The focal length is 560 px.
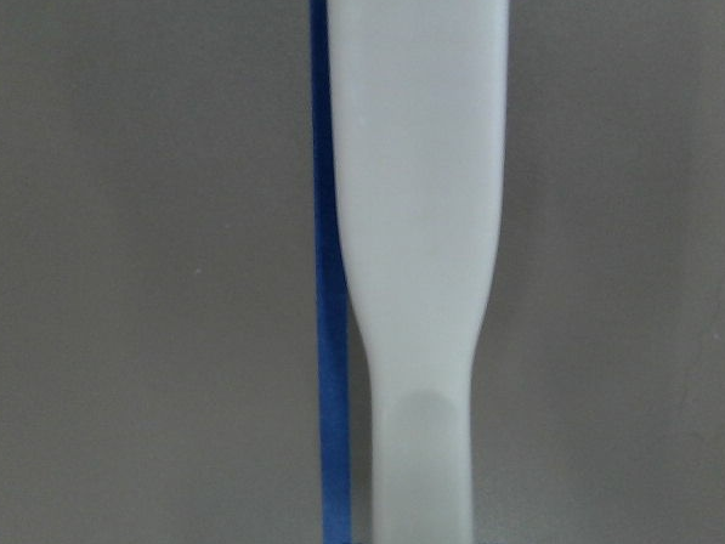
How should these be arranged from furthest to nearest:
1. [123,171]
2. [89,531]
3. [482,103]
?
1. [89,531]
2. [123,171]
3. [482,103]

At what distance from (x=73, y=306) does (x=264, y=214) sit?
0.231ft

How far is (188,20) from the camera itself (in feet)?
0.561

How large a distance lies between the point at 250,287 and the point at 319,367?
0.035m

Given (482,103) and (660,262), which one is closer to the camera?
(482,103)

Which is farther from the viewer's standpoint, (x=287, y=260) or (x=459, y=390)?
(x=287, y=260)

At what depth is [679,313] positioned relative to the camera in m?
0.185

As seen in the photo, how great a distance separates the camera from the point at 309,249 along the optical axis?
0.182 m

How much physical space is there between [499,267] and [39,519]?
7.18 inches

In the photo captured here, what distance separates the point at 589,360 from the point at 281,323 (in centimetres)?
10.4

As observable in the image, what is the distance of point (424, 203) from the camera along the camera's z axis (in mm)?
146

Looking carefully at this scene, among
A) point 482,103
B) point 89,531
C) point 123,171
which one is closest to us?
point 482,103

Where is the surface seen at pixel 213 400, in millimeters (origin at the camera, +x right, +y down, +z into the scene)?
(-51, 43, 191)

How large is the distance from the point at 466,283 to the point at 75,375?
0.440 ft

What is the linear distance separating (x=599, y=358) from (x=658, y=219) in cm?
5.0

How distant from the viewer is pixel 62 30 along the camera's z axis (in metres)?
0.172

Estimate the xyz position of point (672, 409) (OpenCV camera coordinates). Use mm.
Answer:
(106, 47, 190)

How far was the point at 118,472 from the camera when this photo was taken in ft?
0.643

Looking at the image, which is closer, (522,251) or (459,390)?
(459,390)

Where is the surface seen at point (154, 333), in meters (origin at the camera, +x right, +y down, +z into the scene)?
(-0.069, 0.020, 0.188)

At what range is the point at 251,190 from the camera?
17.9 centimetres

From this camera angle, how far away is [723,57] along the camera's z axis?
17.1 centimetres

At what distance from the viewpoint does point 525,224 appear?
18.0 cm
